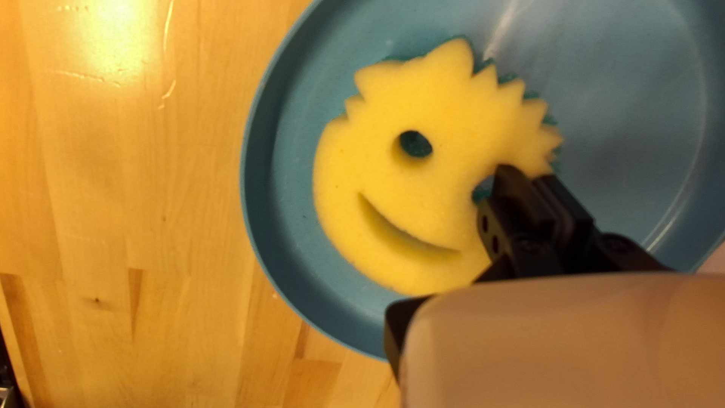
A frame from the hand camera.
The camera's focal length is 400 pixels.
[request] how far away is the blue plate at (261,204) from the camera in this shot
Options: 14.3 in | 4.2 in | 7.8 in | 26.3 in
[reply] 7.8 in
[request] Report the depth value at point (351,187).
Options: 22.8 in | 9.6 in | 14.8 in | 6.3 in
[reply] 6.3 in
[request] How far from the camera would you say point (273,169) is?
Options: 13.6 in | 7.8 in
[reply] 7.8 in
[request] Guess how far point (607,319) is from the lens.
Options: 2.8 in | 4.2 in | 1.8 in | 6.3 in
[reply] 2.8 in
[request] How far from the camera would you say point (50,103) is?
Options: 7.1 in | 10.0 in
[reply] 7.1 in
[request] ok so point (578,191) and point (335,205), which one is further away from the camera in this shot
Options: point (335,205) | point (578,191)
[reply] point (578,191)
